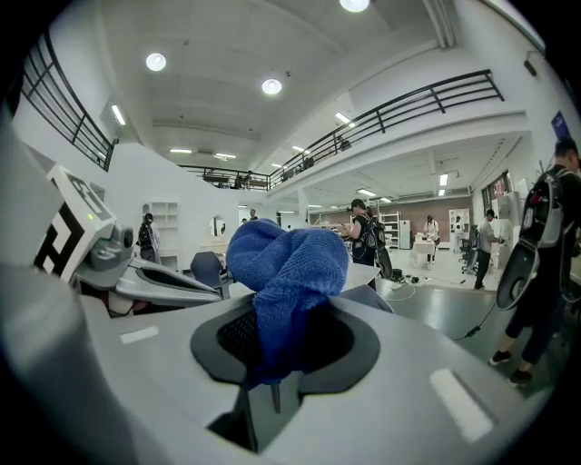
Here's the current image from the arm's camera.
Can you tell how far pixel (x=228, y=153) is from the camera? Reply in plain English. The camera is 6.94m from pixel (x=228, y=153).
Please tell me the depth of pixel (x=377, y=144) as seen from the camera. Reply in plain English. The depth is 2.08m.
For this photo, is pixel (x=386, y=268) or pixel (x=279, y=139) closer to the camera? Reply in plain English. Pixel (x=386, y=268) is closest.
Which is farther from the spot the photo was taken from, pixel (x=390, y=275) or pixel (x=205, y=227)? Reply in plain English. It would be pixel (x=205, y=227).
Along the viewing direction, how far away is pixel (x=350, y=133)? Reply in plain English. Looks like 2.78m.
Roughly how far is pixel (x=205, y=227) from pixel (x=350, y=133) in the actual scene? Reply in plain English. roughly 4.42m
